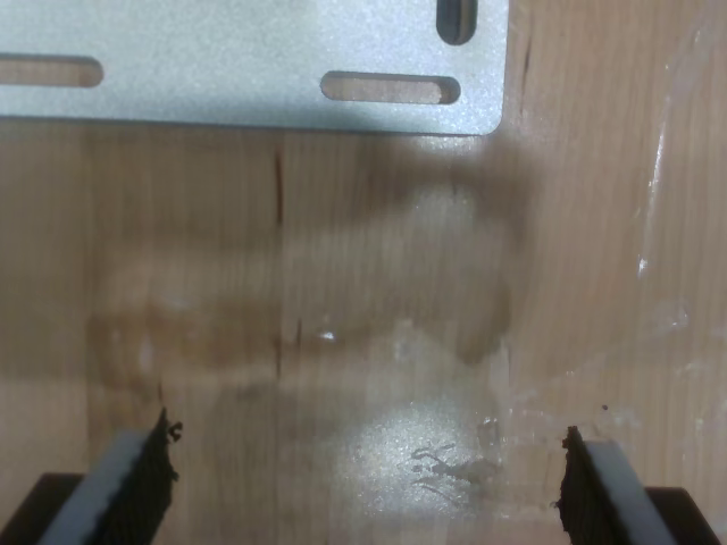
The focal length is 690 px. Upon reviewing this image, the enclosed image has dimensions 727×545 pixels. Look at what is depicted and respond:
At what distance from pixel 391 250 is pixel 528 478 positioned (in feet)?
0.24

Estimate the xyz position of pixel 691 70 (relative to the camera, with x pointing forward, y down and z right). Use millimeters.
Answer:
(175, -50, 80)

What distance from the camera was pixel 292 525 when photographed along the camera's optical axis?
181mm

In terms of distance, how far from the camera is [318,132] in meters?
0.16

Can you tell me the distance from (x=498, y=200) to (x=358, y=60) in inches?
1.91

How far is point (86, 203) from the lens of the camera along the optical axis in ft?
0.52

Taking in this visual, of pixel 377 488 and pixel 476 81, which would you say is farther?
pixel 377 488

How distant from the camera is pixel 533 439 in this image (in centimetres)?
18.8

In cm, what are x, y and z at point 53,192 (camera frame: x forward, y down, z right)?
(15.8, -1.8, -7.2)

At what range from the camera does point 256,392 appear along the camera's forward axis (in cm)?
17.4

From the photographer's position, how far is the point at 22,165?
156mm

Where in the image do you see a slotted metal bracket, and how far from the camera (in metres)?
(250,57), 0.155 metres

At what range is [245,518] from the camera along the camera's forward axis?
0.18 metres

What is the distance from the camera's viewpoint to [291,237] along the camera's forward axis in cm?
16.8

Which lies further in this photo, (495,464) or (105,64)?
(495,464)

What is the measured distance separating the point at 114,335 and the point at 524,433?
10.8cm

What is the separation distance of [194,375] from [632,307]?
114mm
